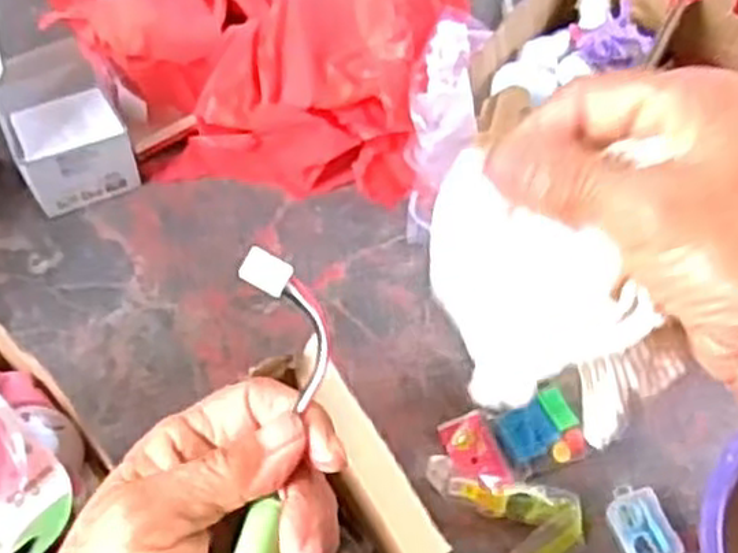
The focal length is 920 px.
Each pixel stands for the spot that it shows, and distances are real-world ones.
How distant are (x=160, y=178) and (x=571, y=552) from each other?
55.9cm

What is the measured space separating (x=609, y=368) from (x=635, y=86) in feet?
0.28

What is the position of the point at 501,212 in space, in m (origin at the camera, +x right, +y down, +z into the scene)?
(0.041, -0.018, 0.289)

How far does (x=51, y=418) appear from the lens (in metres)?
0.65

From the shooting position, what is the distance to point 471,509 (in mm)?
783

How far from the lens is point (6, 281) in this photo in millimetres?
911

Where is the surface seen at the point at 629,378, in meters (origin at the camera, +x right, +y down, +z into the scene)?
(0.082, 0.032, 0.286)

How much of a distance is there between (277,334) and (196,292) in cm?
8.9

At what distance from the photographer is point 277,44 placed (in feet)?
3.21

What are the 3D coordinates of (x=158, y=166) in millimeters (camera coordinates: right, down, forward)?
(-216, -108, 993)

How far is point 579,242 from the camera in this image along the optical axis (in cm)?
28.0

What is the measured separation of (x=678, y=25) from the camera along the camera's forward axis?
93.8cm

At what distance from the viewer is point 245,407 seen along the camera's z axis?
0.29m

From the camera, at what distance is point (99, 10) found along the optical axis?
100.6 cm

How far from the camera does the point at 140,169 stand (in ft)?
3.23
